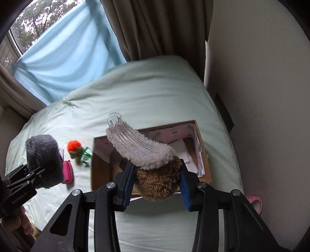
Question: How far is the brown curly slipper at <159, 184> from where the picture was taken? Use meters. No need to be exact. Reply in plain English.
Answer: The brown curly slipper at <159, 184> appears at a camera distance of 0.10 meters.

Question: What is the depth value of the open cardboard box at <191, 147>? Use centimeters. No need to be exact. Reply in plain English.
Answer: The z-distance from the camera to the open cardboard box at <191, 147> is 35 centimeters.

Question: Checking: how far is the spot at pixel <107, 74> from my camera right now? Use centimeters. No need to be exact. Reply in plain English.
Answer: From the viewpoint of this photo, the spot at pixel <107, 74> is 60 centimeters away.

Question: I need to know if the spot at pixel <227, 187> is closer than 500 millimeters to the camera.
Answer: Yes

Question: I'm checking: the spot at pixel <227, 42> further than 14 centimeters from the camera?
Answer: Yes

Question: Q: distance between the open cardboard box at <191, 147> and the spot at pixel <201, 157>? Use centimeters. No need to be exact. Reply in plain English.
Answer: The estimated distance from the spot at pixel <201, 157> to the open cardboard box at <191, 147> is 9 centimeters.

